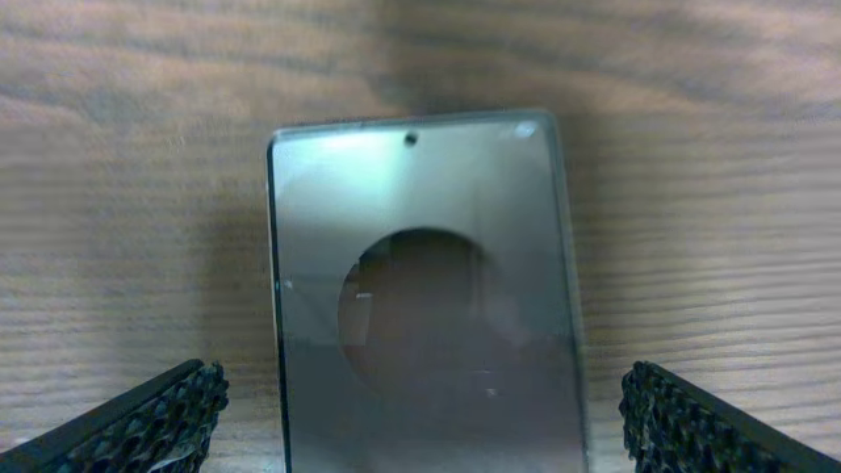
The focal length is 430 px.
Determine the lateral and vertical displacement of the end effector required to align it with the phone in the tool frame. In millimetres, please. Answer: 1 millimetre to the right; 19 millimetres up
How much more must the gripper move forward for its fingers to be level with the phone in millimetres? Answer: Approx. 23 millimetres
